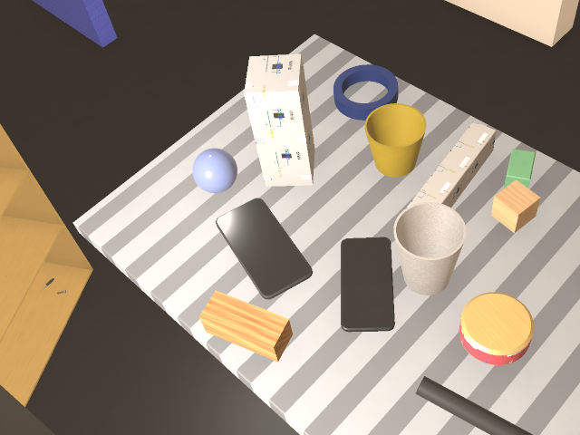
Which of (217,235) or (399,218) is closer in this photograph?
(399,218)

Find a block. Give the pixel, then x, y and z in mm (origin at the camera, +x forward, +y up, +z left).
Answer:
(246,325), at (875, -134, 53)

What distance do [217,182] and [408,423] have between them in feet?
1.397

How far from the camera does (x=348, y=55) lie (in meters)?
1.210

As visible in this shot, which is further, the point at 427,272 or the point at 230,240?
the point at 230,240

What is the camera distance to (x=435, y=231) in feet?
2.975

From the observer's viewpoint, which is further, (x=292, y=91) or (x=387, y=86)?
(x=387, y=86)

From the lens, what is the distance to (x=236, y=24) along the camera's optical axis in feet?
9.053

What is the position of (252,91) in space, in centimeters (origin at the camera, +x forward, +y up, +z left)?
(90.7, 16.1, 4.8)

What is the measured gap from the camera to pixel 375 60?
254.1 centimetres

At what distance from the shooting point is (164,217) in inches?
41.22

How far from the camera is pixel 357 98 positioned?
114.6 centimetres

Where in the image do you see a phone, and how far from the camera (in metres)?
(366, 285), 0.926 metres

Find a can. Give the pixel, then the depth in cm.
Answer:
[496,328], 83.8 cm

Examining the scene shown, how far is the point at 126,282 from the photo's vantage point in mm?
2096

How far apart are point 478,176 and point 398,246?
9.55 inches

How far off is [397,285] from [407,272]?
0.163 feet

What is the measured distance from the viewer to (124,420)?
6.028ft

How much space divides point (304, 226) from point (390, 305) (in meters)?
0.179

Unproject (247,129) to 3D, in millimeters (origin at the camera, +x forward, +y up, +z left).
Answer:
(1135, 142, 68)
